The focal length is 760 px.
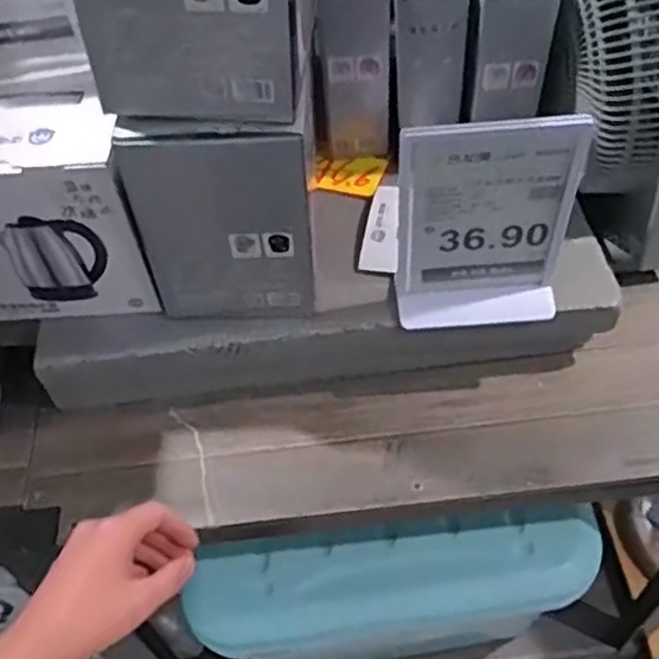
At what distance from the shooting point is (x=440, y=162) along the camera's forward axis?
2.050 feet

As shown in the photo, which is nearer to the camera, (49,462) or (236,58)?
(236,58)

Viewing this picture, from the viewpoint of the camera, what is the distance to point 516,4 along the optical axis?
71.8cm

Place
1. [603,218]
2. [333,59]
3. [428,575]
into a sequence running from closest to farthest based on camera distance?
[333,59] → [603,218] → [428,575]

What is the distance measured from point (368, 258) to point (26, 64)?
0.388m

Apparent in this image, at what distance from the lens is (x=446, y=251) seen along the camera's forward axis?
0.715 metres

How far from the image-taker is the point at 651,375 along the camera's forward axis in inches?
31.28

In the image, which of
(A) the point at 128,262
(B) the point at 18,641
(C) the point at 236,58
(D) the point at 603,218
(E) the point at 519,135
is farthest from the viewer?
(D) the point at 603,218

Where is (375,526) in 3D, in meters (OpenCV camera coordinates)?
(0.060, 0.260, 1.018)

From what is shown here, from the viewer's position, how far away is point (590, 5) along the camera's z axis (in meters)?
0.709

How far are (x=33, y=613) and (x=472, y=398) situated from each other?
1.564 ft

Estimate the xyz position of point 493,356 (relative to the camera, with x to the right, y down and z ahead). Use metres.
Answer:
(0.177, 0.028, 0.824)

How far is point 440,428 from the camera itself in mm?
795

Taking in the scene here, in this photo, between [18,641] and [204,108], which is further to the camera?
[204,108]

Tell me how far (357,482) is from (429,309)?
7.44 inches

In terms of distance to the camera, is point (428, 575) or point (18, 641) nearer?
point (18, 641)

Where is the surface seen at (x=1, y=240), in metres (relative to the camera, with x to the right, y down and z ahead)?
(-0.304, -0.083, 0.692)

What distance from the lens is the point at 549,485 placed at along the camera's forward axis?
2.519 feet

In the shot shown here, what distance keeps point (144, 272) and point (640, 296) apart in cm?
56.1

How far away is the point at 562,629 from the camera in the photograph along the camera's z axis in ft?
4.358

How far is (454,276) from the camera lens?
0.746m

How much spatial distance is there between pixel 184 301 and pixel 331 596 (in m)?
0.497

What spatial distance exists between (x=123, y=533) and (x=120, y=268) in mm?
285
